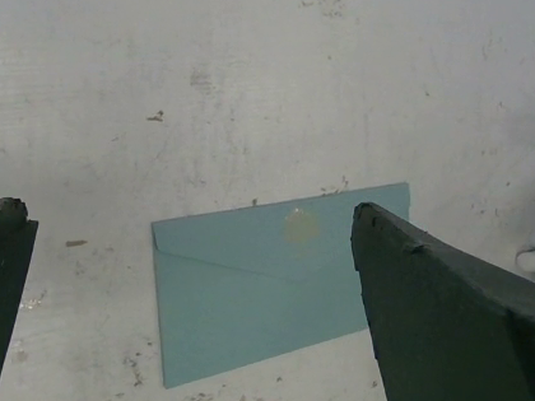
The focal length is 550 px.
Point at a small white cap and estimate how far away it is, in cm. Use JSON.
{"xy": [530, 259], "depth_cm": 51.0}
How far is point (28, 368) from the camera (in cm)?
32.2
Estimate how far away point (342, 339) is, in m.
0.425
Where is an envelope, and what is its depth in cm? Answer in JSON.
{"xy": [256, 278], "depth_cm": 38.8}
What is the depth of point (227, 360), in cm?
38.0
